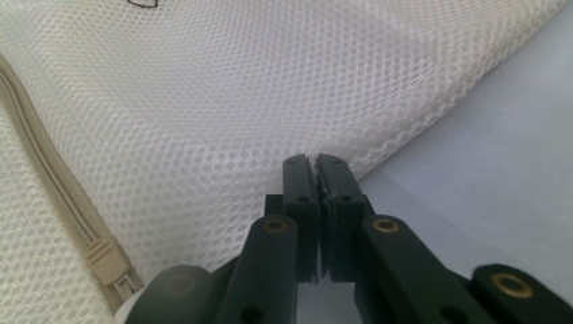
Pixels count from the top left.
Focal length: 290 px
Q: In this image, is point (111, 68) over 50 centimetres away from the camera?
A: nope
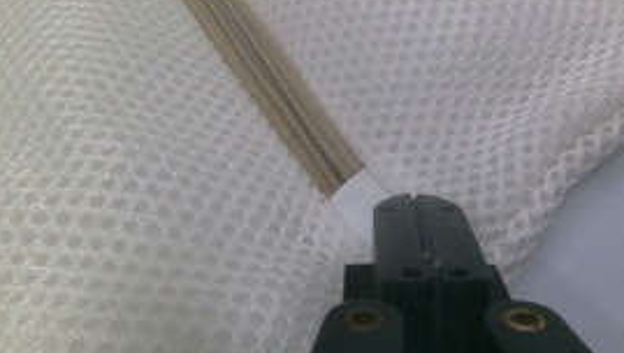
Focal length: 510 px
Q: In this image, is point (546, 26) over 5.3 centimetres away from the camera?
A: yep
